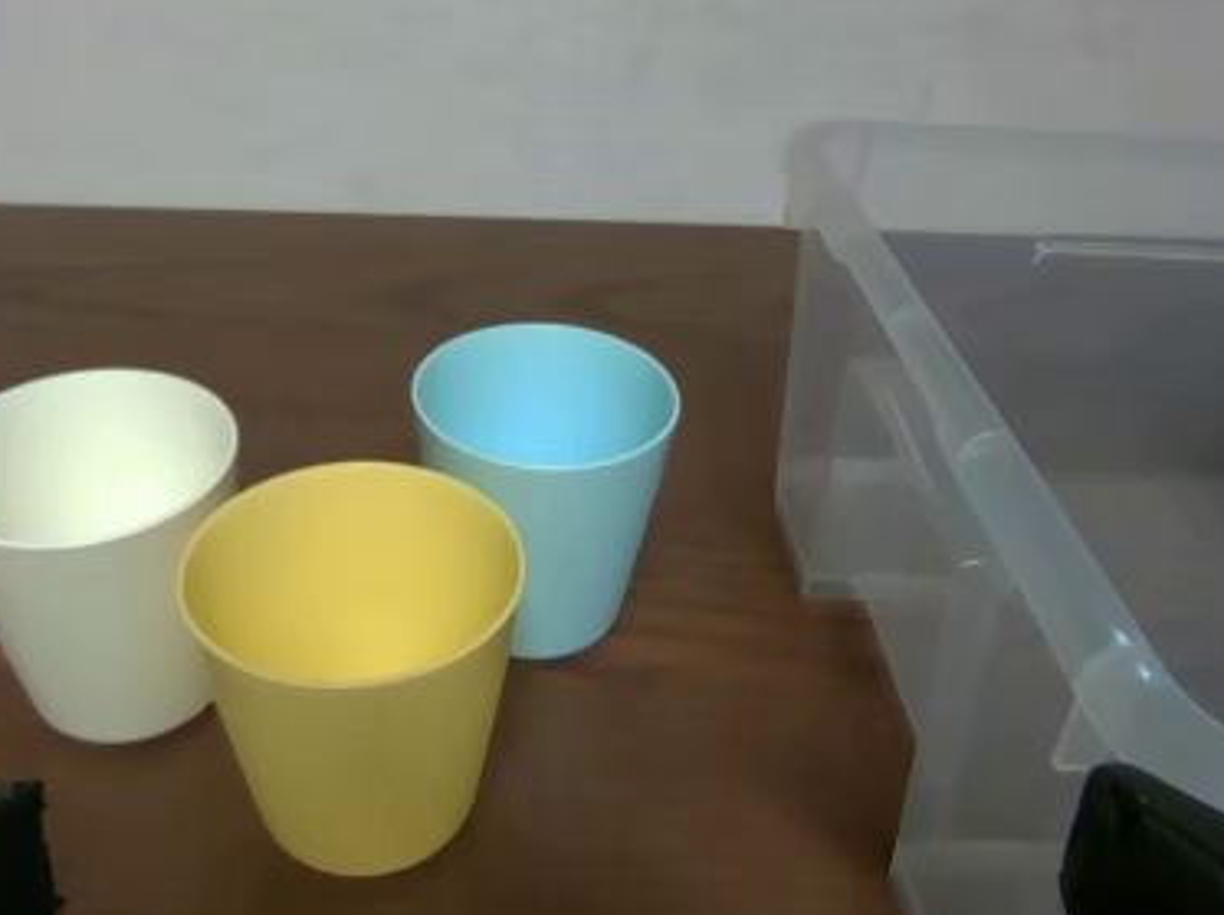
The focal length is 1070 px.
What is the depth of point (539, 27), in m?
0.547
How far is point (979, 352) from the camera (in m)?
0.383
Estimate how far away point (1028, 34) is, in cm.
55.6
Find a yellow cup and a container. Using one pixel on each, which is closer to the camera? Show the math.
Yellow cup: pixel (352, 569), depth ≈ 27.9 cm
Container: pixel (1110, 313), depth ≈ 37.5 cm
Depths: 27.9 < 37.5
Answer: yellow cup
